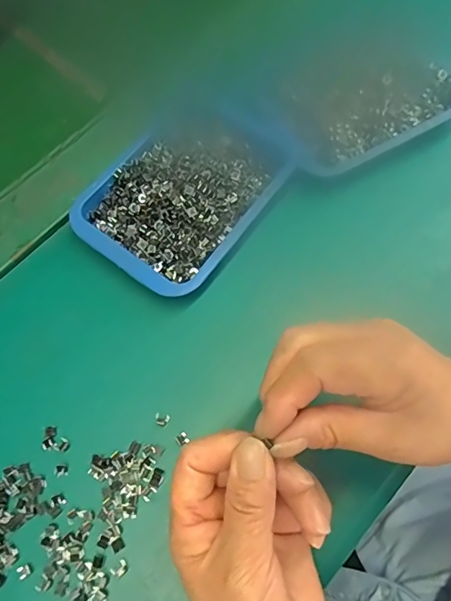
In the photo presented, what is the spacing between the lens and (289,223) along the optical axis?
34.8 centimetres

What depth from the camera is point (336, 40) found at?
64.5cm

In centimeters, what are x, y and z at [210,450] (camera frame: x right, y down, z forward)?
(-0.7, 7.1, 22.2)

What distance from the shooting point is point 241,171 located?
35.8cm

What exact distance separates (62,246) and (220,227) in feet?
0.420

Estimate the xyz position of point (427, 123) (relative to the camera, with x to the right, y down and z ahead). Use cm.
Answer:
(15.4, -13.5, 35.7)

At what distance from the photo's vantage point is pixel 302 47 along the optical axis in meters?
0.681

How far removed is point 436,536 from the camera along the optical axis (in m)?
0.368

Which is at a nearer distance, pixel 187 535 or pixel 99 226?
pixel 187 535

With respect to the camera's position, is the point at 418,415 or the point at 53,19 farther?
the point at 53,19

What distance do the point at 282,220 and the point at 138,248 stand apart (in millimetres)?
108

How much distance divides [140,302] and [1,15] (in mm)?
670

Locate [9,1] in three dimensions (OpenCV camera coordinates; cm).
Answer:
(-34.8, -48.1, 75.2)

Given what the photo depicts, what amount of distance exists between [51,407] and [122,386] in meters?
0.051

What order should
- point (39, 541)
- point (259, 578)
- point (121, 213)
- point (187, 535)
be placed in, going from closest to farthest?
point (259, 578) → point (187, 535) → point (39, 541) → point (121, 213)

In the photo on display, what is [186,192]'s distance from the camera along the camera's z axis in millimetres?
343

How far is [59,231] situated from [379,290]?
0.818 feet

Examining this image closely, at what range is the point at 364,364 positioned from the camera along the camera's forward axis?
0.198 metres

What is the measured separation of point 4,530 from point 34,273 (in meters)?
0.177

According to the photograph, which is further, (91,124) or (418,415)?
(91,124)

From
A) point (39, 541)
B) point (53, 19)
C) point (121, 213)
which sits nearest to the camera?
point (39, 541)

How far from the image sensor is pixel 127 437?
1.090 feet

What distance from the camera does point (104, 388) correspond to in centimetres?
34.5
